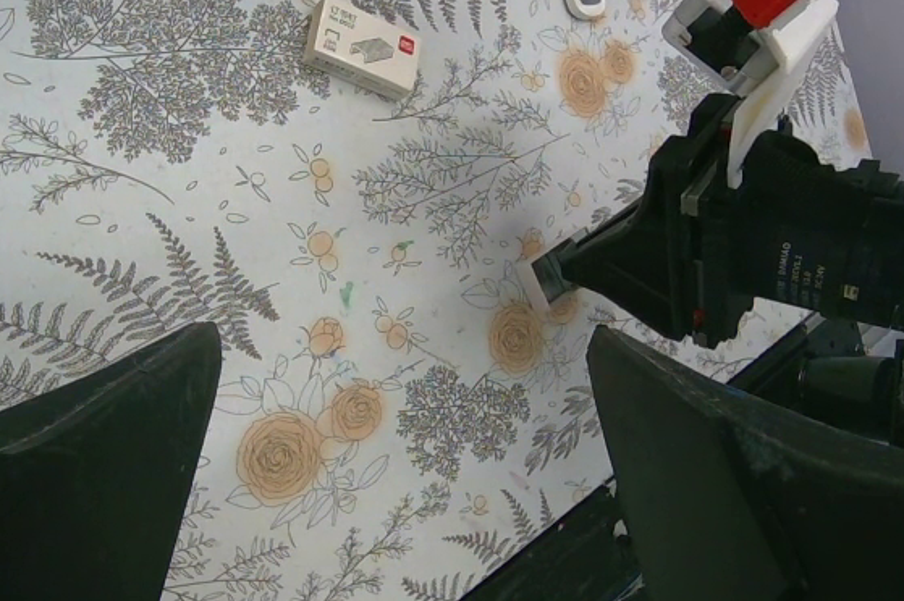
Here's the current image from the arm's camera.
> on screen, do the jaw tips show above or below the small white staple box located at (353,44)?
The jaw tips appear below the small white staple box located at (353,44) in the picture.
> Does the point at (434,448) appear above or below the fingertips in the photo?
In the photo, the point at (434,448) is below the fingertips.
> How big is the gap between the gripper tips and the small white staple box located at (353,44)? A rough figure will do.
Straight-line range from the fingertips to the small white staple box located at (353,44): 20 cm.
